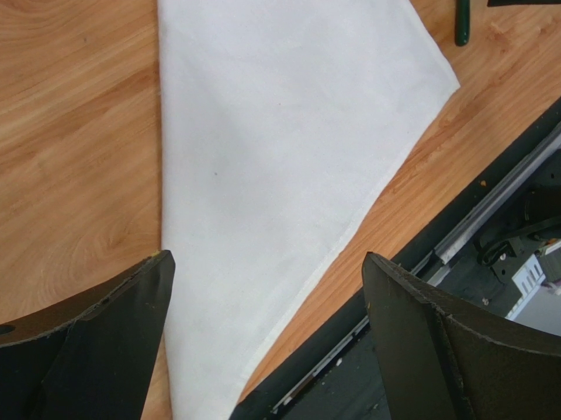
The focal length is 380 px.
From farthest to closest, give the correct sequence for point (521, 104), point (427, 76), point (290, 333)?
1. point (521, 104)
2. point (427, 76)
3. point (290, 333)

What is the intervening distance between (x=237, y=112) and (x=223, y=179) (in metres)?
0.060

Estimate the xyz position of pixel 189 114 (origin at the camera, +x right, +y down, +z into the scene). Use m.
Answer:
(-0.076, -0.079, 0.313)

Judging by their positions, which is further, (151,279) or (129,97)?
(129,97)

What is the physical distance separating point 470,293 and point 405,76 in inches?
9.76

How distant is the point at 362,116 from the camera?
1.249 feet

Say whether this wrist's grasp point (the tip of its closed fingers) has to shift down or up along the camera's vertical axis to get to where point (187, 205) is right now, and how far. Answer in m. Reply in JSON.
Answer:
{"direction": "up", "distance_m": 0.024}

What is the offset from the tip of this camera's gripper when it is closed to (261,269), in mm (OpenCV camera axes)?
(-12, 32, 185)

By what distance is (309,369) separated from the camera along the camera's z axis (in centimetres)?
37.3

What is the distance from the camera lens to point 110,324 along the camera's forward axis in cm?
8.9

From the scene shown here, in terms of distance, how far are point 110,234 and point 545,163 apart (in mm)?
508

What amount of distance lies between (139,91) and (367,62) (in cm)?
22.5

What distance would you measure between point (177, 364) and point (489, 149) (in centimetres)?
41.1

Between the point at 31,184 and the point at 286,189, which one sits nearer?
the point at 31,184

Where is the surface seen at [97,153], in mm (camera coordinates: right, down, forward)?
(-140, -43, 285)

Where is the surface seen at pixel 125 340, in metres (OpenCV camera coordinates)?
(-0.041, 0.035, 0.099)

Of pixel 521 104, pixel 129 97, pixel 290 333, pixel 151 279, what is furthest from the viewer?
pixel 521 104

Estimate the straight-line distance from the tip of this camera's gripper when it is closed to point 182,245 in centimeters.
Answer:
17.7

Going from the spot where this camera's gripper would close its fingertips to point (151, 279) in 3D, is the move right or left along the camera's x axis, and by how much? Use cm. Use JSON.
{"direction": "left", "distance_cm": 3.6}

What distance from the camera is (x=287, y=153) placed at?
1.139 ft

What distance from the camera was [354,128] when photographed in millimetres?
377

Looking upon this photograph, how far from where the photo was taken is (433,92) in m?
0.417

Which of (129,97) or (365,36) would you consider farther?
(365,36)

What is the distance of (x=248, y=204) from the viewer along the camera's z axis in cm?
33.2

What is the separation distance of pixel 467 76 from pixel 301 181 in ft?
0.817

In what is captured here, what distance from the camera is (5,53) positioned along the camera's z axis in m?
0.263

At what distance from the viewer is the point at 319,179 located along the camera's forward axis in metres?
0.359
